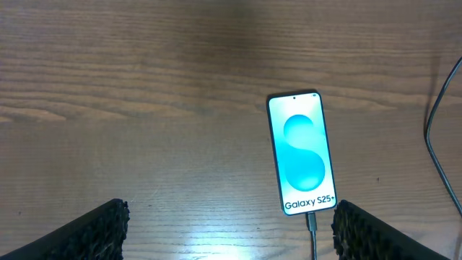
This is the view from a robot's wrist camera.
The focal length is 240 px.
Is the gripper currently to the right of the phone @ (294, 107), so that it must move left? no
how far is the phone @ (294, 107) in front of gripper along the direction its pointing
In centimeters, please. about 22.3 centimeters
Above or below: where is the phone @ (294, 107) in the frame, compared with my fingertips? above
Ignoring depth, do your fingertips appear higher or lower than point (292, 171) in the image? lower
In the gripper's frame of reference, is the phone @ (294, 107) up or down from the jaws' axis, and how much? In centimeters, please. down: 3.9 centimeters
